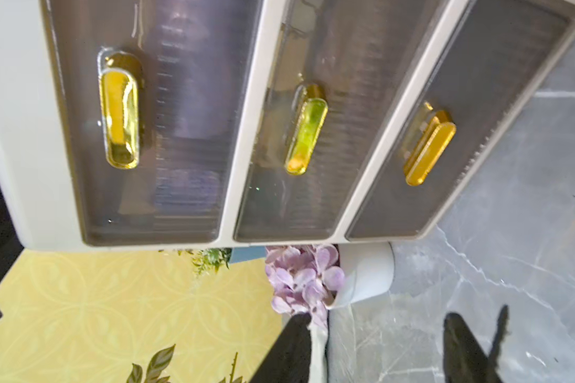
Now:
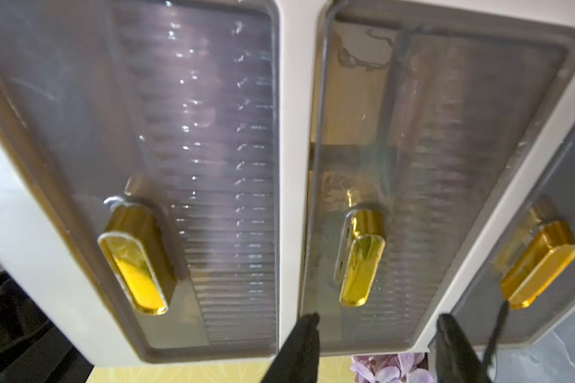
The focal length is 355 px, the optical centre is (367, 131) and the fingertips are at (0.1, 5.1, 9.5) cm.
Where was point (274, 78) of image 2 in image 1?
out of view
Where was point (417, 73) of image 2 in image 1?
out of view
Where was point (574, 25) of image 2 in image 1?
out of view
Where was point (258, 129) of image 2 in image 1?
[242, 1]
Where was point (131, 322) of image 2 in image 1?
[86, 193]
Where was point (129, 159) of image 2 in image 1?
[128, 15]
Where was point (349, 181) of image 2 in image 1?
[300, 66]
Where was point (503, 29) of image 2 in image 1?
out of view
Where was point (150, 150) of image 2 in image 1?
[149, 8]
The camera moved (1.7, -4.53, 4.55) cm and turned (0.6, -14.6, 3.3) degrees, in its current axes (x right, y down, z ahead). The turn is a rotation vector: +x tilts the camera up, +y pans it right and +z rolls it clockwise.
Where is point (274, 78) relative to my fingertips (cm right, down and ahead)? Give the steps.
In image 1: out of view, so can't triangulate
Estimated depth: about 8.1 cm
Right of the camera = (x - centre x) * depth / focal length = (274 - 367) * 8.1 / 355 = -2.1 cm
Down from the camera = (y - centre y) * depth / focal length = (78 - 131) * 8.1 / 355 = -1.2 cm
From the fingertips = (right, down, depth) - fingertips = (-2.1, -1.2, 8.1) - (0.1, 5.1, 9.5) = (-2.2, -6.3, -1.4) cm
Between the fingers? no
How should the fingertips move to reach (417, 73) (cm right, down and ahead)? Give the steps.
In image 1: out of view, so can't triangulate
Estimated depth: about 8.2 cm
Right of the camera = (x - centre x) * depth / focal length = (417 - 367) * 8.2 / 355 = 1.2 cm
Down from the camera = (y - centre y) * depth / focal length = (73 - 131) * 8.2 / 355 = -1.3 cm
From the fingertips = (right, down, depth) - fingertips = (1.2, -1.3, 8.2) - (0.1, 5.1, 9.5) = (1.1, -6.4, -1.3) cm
Between the fingers? no
